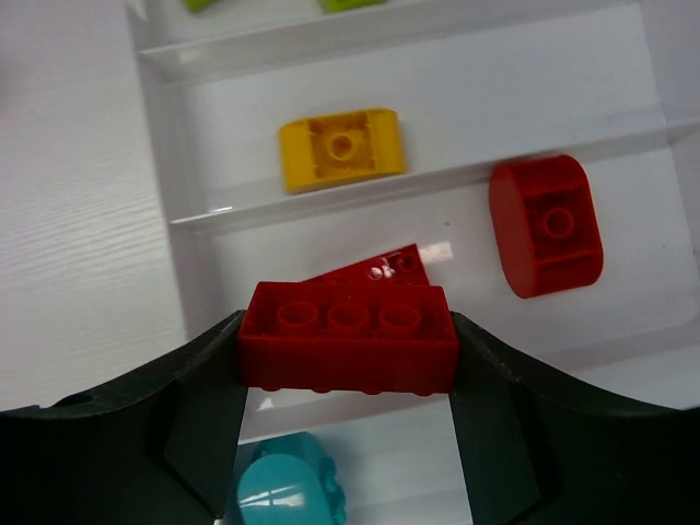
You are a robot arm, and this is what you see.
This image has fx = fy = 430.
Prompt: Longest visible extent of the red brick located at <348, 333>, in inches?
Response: I'd say 2.4 inches.

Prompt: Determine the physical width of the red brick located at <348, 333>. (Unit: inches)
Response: 1.3 inches, roughly.

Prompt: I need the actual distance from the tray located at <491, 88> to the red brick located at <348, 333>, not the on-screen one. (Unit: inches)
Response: Approximately 6.7 inches.

